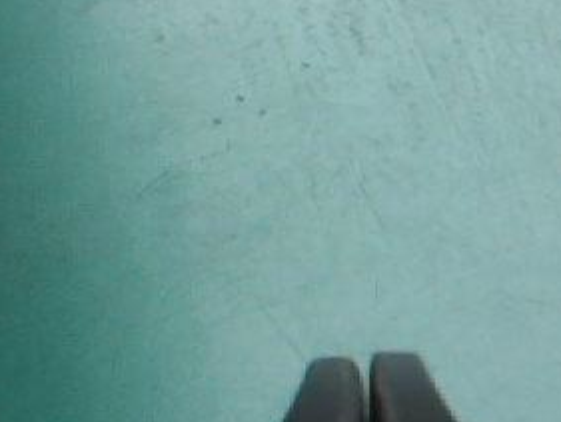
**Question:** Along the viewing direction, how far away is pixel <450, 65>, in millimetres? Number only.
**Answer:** 361

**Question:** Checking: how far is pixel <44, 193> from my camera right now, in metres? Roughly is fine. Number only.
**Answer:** 0.33

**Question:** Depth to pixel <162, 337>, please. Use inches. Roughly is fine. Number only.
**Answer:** 12

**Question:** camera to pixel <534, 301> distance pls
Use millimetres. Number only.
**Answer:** 311

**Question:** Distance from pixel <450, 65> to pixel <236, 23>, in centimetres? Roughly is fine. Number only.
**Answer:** 8

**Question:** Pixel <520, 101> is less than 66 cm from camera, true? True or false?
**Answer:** True.

